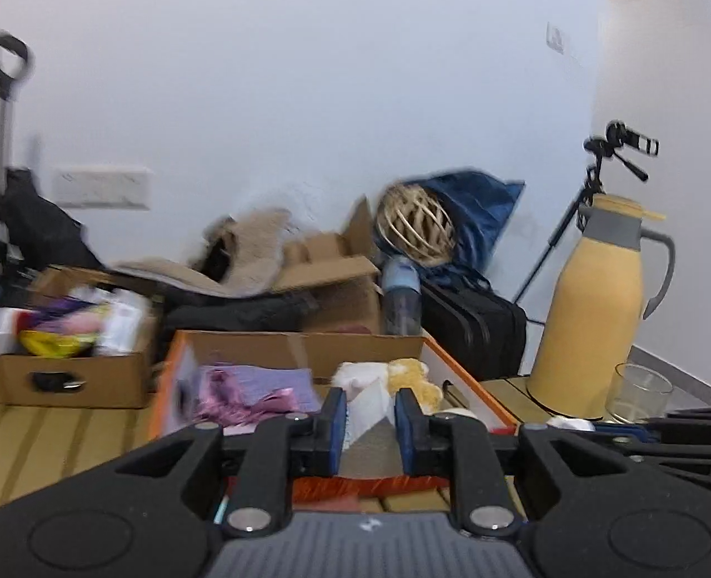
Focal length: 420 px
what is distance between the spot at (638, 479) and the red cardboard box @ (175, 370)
Just about 40.9 cm.
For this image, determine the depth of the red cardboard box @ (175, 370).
It's 38.9 cm away.
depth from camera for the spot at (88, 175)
Roughly 81.6 cm.
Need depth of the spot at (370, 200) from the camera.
Maybe 106.7 cm.
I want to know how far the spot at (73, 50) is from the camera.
It's roughly 70.2 cm from the lens.
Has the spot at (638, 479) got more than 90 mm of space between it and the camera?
No.
